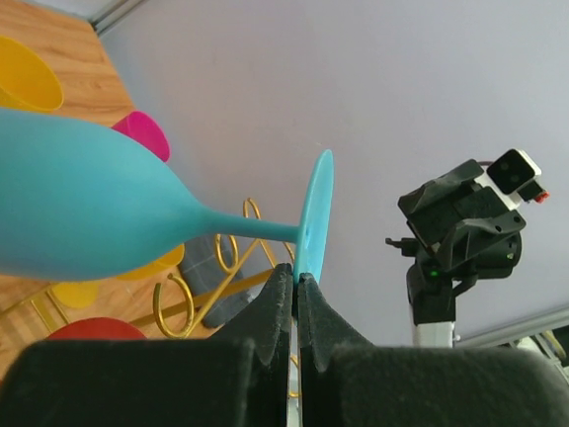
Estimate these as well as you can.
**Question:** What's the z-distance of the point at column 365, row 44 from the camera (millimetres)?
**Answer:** 777 millimetres

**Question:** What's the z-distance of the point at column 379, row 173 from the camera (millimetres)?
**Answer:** 825 millimetres

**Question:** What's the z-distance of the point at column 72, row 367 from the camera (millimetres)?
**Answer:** 33 millimetres

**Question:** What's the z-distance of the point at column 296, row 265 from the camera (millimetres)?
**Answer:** 133 millimetres

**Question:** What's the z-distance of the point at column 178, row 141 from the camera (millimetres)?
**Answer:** 926 millimetres

